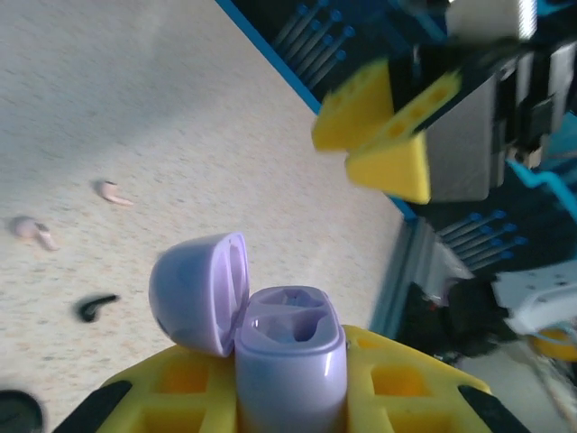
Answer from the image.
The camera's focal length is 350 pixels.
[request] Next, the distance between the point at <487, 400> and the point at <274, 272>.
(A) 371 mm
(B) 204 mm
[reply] (A) 371 mm
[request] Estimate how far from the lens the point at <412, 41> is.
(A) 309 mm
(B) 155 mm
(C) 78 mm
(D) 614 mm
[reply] (D) 614 mm
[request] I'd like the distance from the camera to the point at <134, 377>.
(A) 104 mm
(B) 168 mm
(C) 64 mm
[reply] (C) 64 mm
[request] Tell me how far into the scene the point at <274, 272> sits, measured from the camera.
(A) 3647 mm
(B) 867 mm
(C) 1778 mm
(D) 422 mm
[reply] (D) 422 mm
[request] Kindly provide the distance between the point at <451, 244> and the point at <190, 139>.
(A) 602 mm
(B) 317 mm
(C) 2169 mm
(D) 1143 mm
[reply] (A) 602 mm
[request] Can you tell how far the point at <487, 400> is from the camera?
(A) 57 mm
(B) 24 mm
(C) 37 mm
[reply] (A) 57 mm
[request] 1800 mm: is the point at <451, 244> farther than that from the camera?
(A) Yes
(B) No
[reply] (B) No
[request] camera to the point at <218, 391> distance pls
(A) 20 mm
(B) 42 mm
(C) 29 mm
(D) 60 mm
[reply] (D) 60 mm
